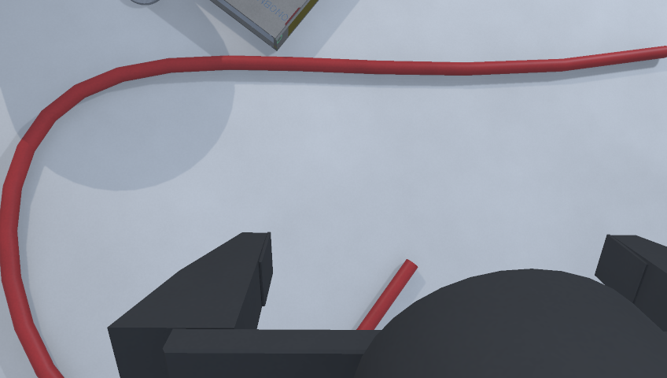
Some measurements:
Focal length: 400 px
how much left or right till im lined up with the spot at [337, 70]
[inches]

1.1 in to the left

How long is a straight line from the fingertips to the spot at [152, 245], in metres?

about 0.132 m

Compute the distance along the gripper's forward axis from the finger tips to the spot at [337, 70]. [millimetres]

about 107 mm

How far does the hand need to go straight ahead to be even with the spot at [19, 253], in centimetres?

about 4.9 cm

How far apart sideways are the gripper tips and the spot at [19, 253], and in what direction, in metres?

0.169 m to the left

